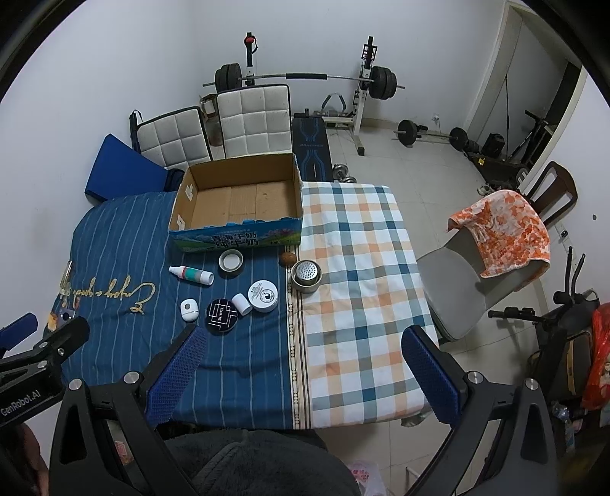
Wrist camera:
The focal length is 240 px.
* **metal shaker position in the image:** x=305, y=275
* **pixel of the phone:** Not in this picture.
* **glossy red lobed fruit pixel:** Not found.
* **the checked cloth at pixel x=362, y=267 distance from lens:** 57.9 cm.
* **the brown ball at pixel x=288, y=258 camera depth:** 56.9 cm.
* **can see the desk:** YES.
